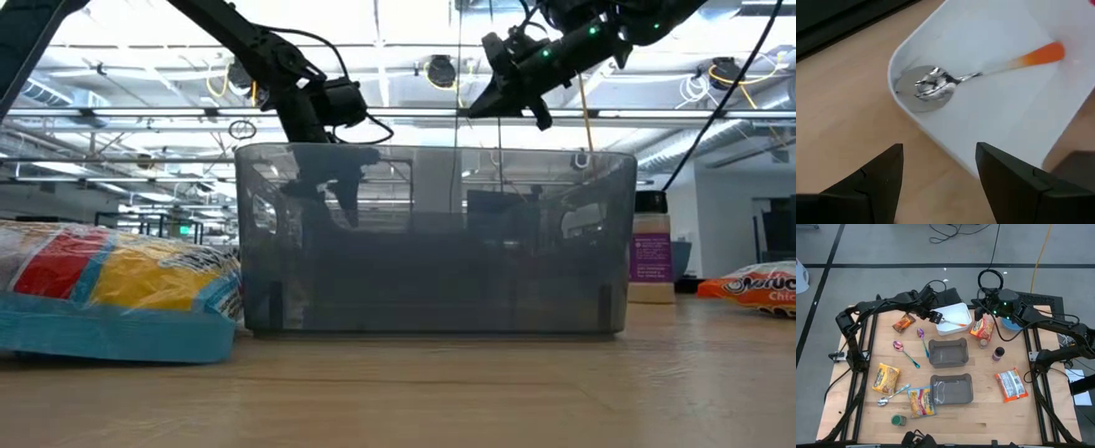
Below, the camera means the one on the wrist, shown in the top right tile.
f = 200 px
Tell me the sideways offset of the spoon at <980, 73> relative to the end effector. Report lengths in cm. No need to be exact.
Something like 5 centimeters right.
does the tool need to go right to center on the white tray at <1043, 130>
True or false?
True.
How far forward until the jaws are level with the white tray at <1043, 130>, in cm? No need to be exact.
Roughly 10 centimeters ahead of the tips.
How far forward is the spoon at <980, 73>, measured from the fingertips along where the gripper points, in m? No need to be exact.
Roughly 0.11 meters.
